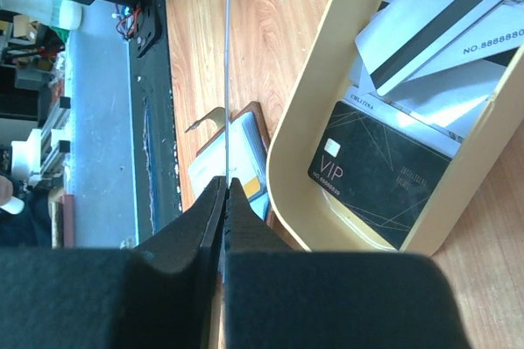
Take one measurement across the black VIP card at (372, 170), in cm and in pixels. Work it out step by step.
Actual span ~ 5.3 cm
Opposite edges: (351, 211), (394, 130)
Span in the image = sqrt((394 - 351)**2 + (211 - 130)**2) = 92 px
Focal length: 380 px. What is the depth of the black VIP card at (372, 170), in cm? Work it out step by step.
Depth = focal length * actual span / span in the image = 380 * 5.3 / 92 = 21.9 cm
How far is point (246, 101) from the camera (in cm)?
33.2
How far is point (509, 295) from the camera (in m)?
0.164
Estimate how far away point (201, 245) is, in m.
0.082
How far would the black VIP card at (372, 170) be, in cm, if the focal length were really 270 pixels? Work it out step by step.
Depth = focal length * actual span / span in the image = 270 * 5.3 / 92 = 15.6 cm
